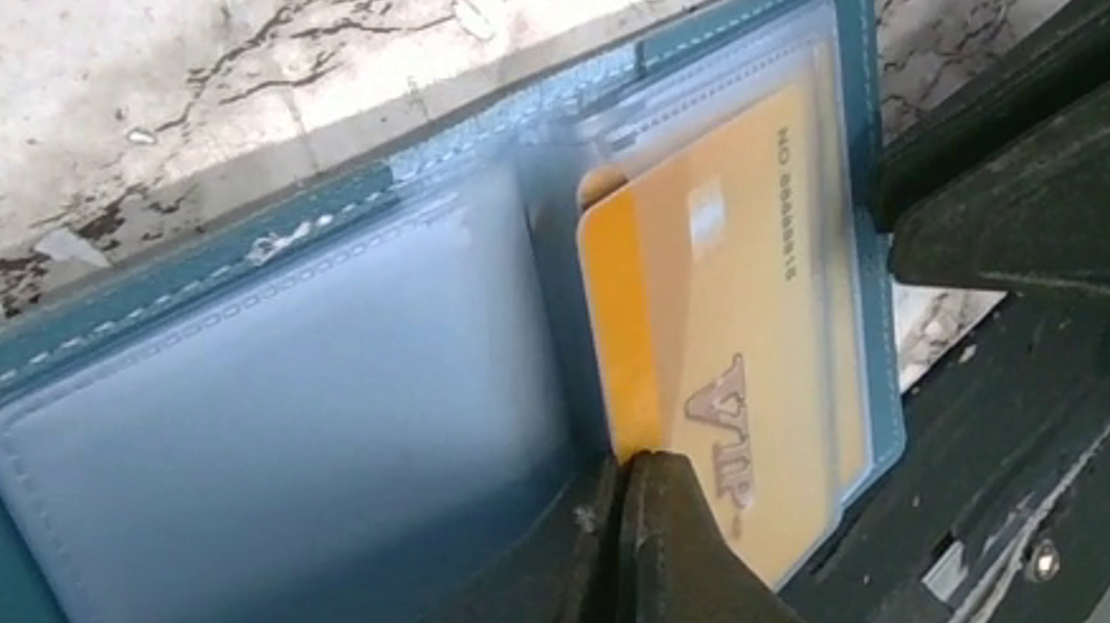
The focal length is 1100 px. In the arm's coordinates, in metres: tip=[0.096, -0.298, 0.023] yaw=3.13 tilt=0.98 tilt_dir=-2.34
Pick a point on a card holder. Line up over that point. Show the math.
Card holder: pixel (198, 474)
Going straight down, the gripper lands at: (550, 447)
Offset right in the picture ≈ -0.053 m
Offset up in the picture ≈ 0.011 m (as if seen from straight overhead; perspective puts the point's pixel below the landing spot)
Picture right, in the arm's axes = (cos(yaw), sin(yaw)) = (cos(3.13), sin(3.13)) = (-1.000, 0.012)
Picture up, in the arm's axes = (-sin(yaw), cos(yaw)) = (-0.012, -1.000)
Move = offset right * picture right + offset up * picture up = -0.053 * (-1.000, 0.012) + 0.011 * (-0.012, -1.000) = (0.053, -0.012) m
New position = tip + move = (0.096, -0.298) + (0.053, -0.012) = (0.149, -0.310) m
Distance to move = sqrt(0.053^2 + (-0.012)^2) = 0.054 m
Already lined up (within 0.02 m)? 0.054 >= 0.02, so no
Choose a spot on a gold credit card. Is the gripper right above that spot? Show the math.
Gold credit card: pixel (713, 236)
Going straight down, the gripper lands at: (550, 447)
Offset right in the picture ≈ 0.024 m
Offset up in the picture ≈ 0.029 m
Picture right, in the arm's axes = (cos(yaw), sin(yaw)) = (cos(3.13), sin(3.13)) = (-1.000, 0.012)
Picture up, in the arm's axes = (-sin(yaw), cos(yaw)) = (-0.012, -1.000)
Move = offset right * picture right + offset up * picture up = 0.024 * (-1.000, 0.012) + 0.029 * (-0.012, -1.000) = (-0.024, -0.029) m
New position = tip + move = (0.096, -0.298) + (-0.024, -0.029) = (0.072, -0.327) m
Distance to move = sqrt((-0.024)^2 + (-0.029)^2) = 0.038 m
Lined up (within 0.02 m)? 0.038 >= 0.02, so no
